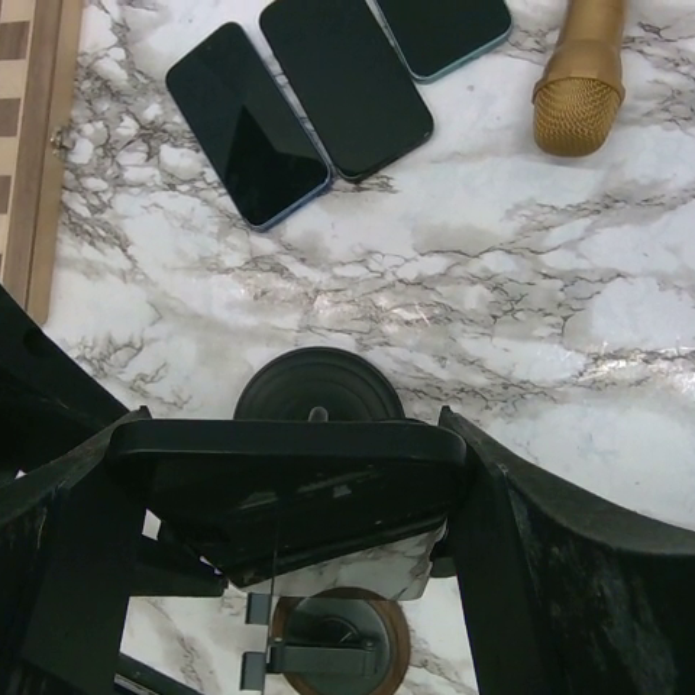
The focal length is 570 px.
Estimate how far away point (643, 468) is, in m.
0.333
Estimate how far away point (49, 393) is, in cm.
14.9
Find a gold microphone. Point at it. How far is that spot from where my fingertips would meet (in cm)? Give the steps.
Where the fingertips would meet: at (297, 425), depth ≈ 14.9 cm
Gold microphone: at (579, 93), depth ≈ 30.8 cm
Ahead = object depth - fingertip depth = 30.8 - 14.9 = 15.9 cm
Right of the fingertips ≈ 14.8 cm
Down from the fingertips ≈ -16.1 cm
Straight-line distance = sqrt(ahead^2 + right^2 + down^2) = sqrt(15.9^2 + 14.8^2 + (-16.1)^2) = 27.0 cm
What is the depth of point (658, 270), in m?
0.335
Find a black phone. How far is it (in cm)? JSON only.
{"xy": [437, 35], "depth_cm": 36.9}
